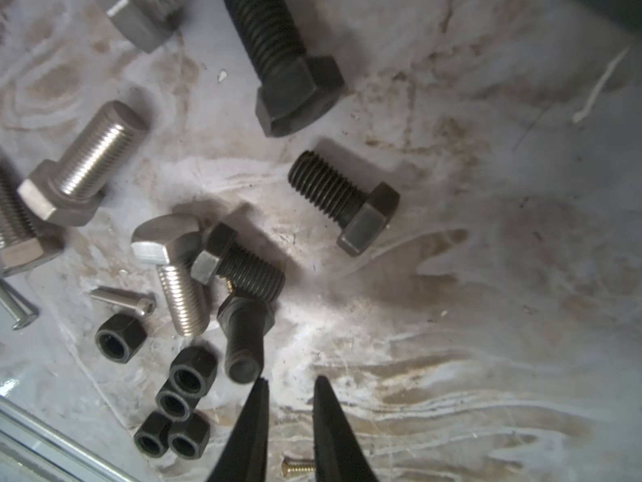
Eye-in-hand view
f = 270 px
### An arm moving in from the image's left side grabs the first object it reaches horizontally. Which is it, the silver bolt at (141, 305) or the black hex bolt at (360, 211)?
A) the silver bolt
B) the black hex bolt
A

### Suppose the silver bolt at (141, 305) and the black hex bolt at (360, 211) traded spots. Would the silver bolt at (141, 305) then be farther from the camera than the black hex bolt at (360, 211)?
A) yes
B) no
B

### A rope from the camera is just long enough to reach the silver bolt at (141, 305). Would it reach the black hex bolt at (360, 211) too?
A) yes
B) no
A

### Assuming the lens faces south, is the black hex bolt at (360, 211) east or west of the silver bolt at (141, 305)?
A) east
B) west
B

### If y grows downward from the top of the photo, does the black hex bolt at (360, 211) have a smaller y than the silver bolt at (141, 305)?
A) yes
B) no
A

